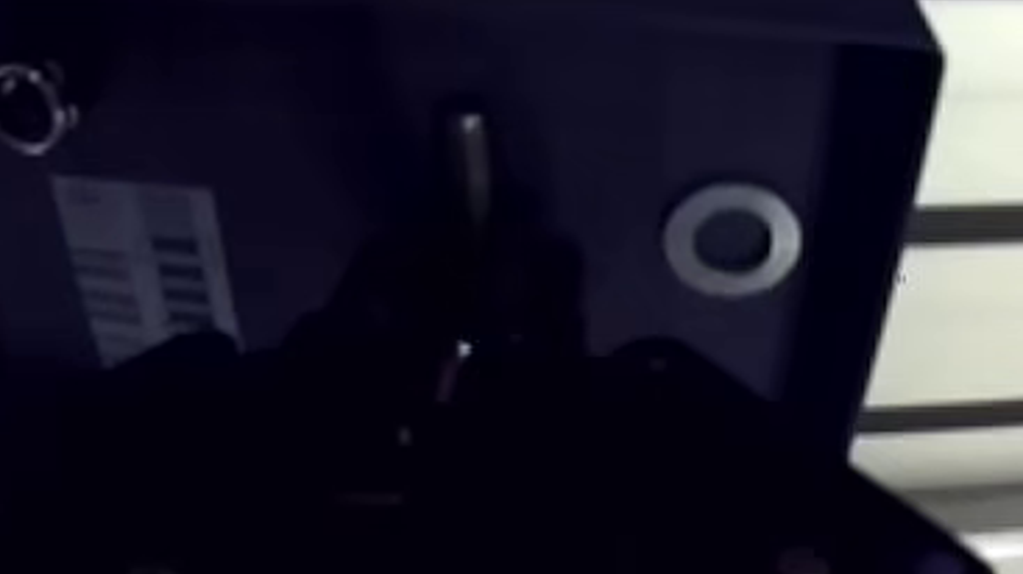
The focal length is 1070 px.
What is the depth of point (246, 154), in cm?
17.6
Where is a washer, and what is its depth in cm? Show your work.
Location: (748, 202)
Opposite edges: (664, 241), (801, 241)
Apparent span = 801 − 664 = 137 px
Real span ≈ 2.3 cm
Depth = focal length × real span / apparent span = 1070 × 2.3 / 137 = 18.0 cm
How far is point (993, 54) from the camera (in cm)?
17.3
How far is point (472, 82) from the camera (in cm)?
16.9
